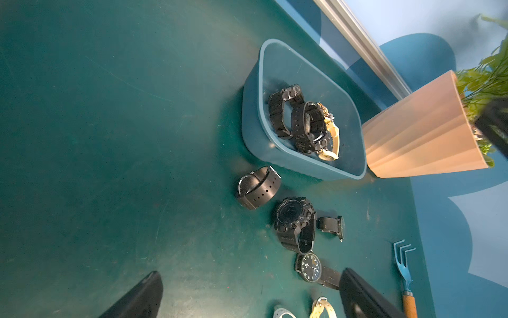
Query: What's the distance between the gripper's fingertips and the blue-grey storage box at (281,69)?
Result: 0.272 m, roughly.
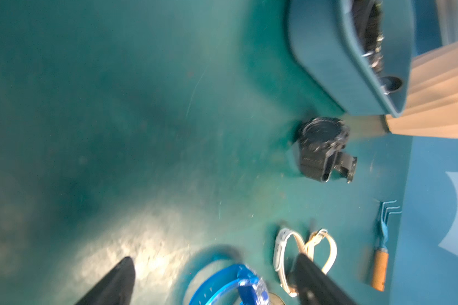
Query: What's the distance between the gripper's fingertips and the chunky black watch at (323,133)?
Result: 0.182 m, roughly.
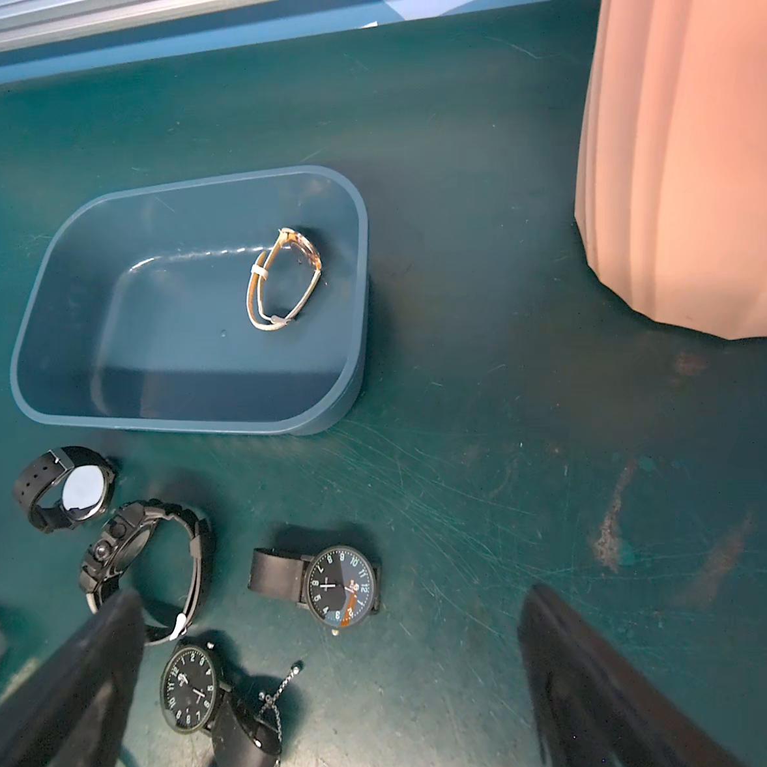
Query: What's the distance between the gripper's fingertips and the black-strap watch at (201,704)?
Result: 0.209 m, roughly.
